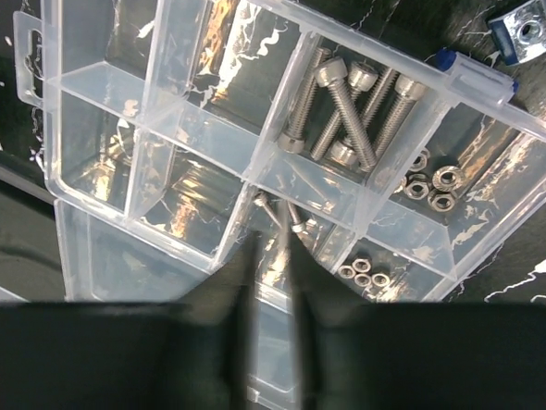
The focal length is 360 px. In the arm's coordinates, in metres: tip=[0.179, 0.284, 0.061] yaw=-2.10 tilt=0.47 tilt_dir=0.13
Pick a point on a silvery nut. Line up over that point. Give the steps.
Silvery nut: pixel (415, 190)
Spot straight below the gripper: (301, 183)
Offset right in the picture ~ 0.057 m
Offset up in the picture ~ 0.006 m
Picture right, in the arm's axes = (cos(yaw), sin(yaw)) = (cos(-2.10), sin(-2.10)) = (-0.505, -0.863)
Picture up, in the arm's axes = (-sin(yaw), cos(yaw)) = (0.863, -0.505)
Move = offset right * picture right + offset up * picture up = 0.057 * (-0.505, -0.863) + 0.006 * (0.863, -0.505) = (-0.024, -0.052) m
New position = tip + move = (0.179, 0.284) + (-0.024, -0.052) = (0.155, 0.232) m
Length of the move = sqrt((-0.024)**2 + (-0.052)**2) = 0.057 m
Already lined up (within 0.02 m)? 0.057 >= 0.02, so no
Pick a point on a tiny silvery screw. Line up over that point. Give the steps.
Tiny silvery screw: pixel (331, 72)
Spot straight below the gripper: (301, 183)
Offset right in the picture ~ 0.015 m
Offset up in the picture ~ 0.061 m
Picture right, in the arm's axes = (cos(yaw), sin(yaw)) = (cos(-2.10), sin(-2.10)) = (-0.505, -0.863)
Picture up, in the arm's axes = (-sin(yaw), cos(yaw)) = (0.863, -0.505)
Move = offset right * picture right + offset up * picture up = 0.015 * (-0.505, -0.863) + 0.061 * (0.863, -0.505) = (0.045, -0.044) m
New position = tip + move = (0.179, 0.284) + (0.045, -0.044) = (0.224, 0.240) m
Length of the move = sqrt(0.045**2 + (-0.044)**2) = 0.063 m
Already lined up (within 0.02 m)? 0.063 >= 0.02, so no
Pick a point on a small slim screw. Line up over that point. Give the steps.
Small slim screw: pixel (409, 91)
Spot straight below the gripper: (301, 183)
Offset right in the picture ~ 0.046 m
Offset up in the picture ~ 0.055 m
Picture right, in the arm's axes = (cos(yaw), sin(yaw)) = (cos(-2.10), sin(-2.10)) = (-0.505, -0.863)
Picture up, in the arm's axes = (-sin(yaw), cos(yaw)) = (0.863, -0.505)
Move = offset right * picture right + offset up * picture up = 0.046 * (-0.505, -0.863) + 0.055 * (0.863, -0.505) = (0.024, -0.067) m
New position = tip + move = (0.179, 0.284) + (0.024, -0.067) = (0.203, 0.217) m
Length of the move = sqrt(0.024**2 + (-0.067)**2) = 0.071 m
Already lined up (within 0.02 m)? 0.071 >= 0.02, so no
